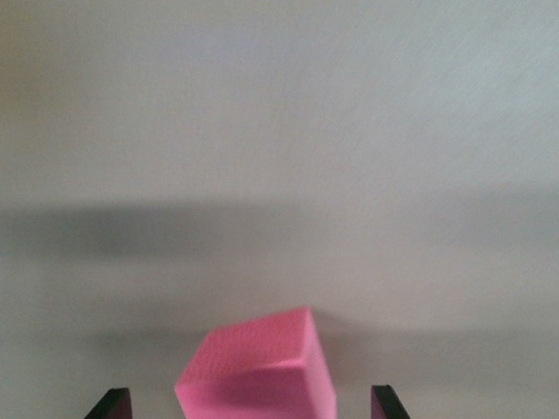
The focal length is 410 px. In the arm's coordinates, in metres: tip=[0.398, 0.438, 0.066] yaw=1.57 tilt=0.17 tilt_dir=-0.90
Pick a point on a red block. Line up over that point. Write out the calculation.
Red block: at (262, 400)
Going straight down, the gripper lands at: (252, 392)
Gap right in the image ≈ 0.004 m
Gap up in the image ≈ -0.001 m
Image right, in the arm's axes = (cos(yaw), sin(yaw)) = (cos(1.57), sin(1.57)) = (0.001, 1.000)
Image up, in the arm's axes = (-sin(yaw), cos(yaw)) = (-1.000, 0.001)
Move = gap right · image right + gap up · image up = 0.004 · (0.001, 1.000) + (-0.001) · (-1.000, 0.001) = (0.001, 0.004) m
Goal = tip + move = (0.398, 0.438) + (0.001, 0.004) = (0.399, 0.442) m
Length of the move = √(0.001² + 0.004²) = 0.004 m
Lined up before moving (within 0.02 m)? 0.004 < 0.02, so yes
